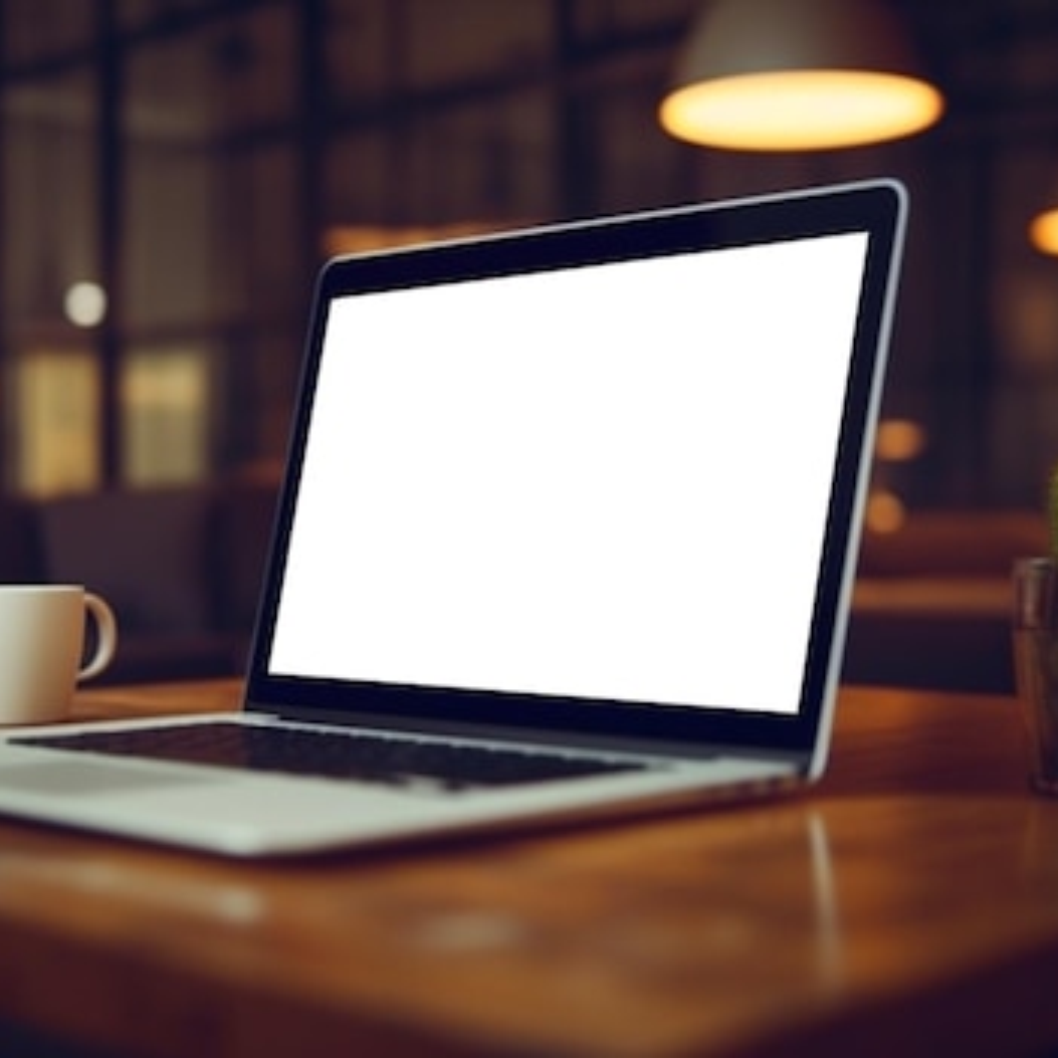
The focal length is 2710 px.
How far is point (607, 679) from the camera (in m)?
1.086
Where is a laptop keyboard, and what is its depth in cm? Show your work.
Position in the image: (339, 755)
Opposite edges: (19, 743), (646, 767)
Size in the image = sqrt((646 - 19)**2 + (767 - 743)**2) = 627 px
Physical size ~ 24.6 cm
Depth = focal length * physical size / size in the image = 2710 * 24.6 / 627 = 106.3 cm
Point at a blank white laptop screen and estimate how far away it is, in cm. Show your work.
Position in the image: (574, 492)
Opposite edges: (284, 577), (845, 384)
Size in the image = sqrt((845 - 284)**2 + (577 - 384)**2) = 593 px
Physical size ~ 24.7 cm
Depth = focal length * physical size / size in the image = 2710 * 24.7 / 593 = 112.9 cm
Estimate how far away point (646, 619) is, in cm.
107.9
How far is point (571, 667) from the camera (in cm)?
110.2
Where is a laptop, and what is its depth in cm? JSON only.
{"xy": [513, 544], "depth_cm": 114.3}
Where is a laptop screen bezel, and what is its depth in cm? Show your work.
Position in the image: (619, 248)
Opposite edges: (299, 712), (902, 188)
Size in the image = sqrt((902 - 299)**2 + (712 - 188)**2) = 799 px
Physical size ~ 32.2 cm
Depth = focal length * physical size / size in the image = 2710 * 32.2 / 799 = 109.2 cm
